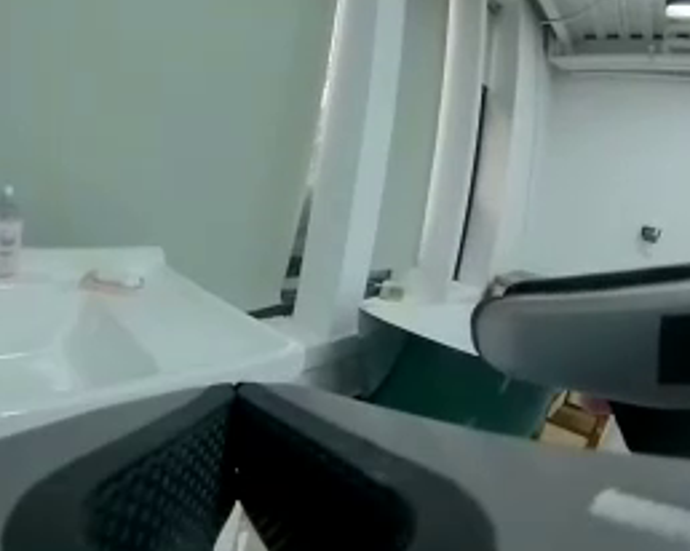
**i need the depth for the soap at (x=110, y=279)**
approx. 0.72m

**If you measured from the camera, would the point at (x=279, y=52) or the point at (x=405, y=121) be closer?**
the point at (x=279, y=52)

**So how far away from us is the point at (x=145, y=70) in this picture?**
approx. 0.89m

**the depth at the point at (x=367, y=119)?**
approx. 1.46m

**At what distance from the camera does the point at (x=514, y=1) appear?**
approx. 2.71m

